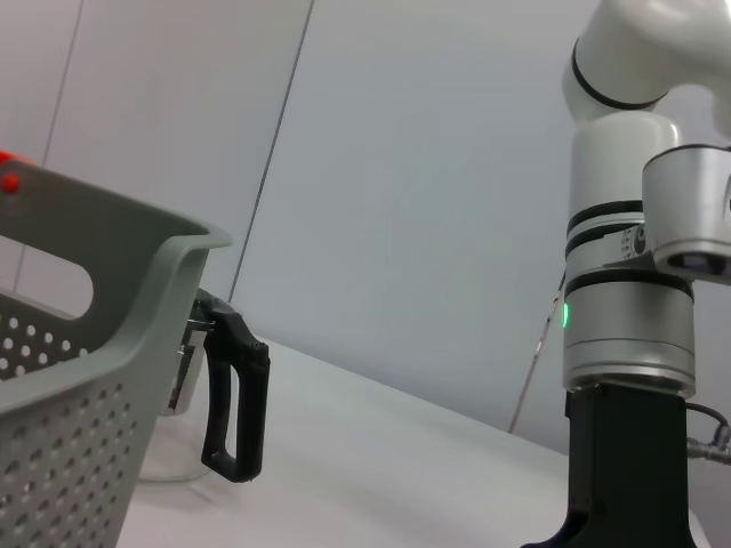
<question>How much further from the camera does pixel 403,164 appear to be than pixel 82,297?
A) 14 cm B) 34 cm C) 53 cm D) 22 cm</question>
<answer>D</answer>
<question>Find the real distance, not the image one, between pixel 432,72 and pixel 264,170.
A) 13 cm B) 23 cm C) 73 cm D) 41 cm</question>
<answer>B</answer>
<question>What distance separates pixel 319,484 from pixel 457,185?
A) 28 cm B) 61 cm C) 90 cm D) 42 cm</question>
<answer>D</answer>
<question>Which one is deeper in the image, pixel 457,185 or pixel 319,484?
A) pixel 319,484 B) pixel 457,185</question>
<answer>B</answer>
